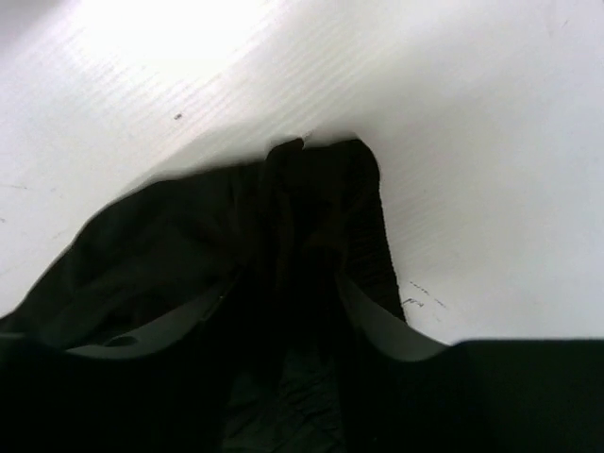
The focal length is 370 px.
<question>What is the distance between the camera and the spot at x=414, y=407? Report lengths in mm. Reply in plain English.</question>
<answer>The range from the camera to the spot at x=414, y=407 is 45 mm.</answer>
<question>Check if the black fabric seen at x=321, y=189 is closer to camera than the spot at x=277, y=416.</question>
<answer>Yes.</answer>
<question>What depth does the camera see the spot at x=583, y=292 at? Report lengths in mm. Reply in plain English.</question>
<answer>The spot at x=583, y=292 appears at a camera distance of 233 mm.</answer>
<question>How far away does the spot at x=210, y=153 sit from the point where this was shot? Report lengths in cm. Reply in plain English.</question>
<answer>The spot at x=210, y=153 lies at roughly 19.2 cm from the camera.</answer>
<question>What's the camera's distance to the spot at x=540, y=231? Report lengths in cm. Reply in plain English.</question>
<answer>From the viewpoint of this photo, the spot at x=540, y=231 is 21.2 cm away.</answer>
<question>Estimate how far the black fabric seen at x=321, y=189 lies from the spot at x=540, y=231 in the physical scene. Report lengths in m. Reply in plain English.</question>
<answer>The Euclidean distance from the spot at x=540, y=231 to the black fabric seen at x=321, y=189 measures 0.134 m.</answer>
